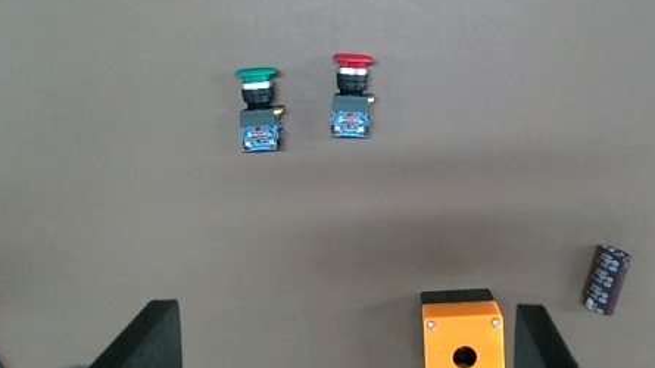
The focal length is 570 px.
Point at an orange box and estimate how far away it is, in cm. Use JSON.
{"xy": [464, 323], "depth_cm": 51.7}
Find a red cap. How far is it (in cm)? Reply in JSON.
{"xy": [346, 58], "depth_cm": 53.7}
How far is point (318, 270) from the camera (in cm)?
57.3
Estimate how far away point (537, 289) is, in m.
0.57
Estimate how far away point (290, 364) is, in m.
0.58
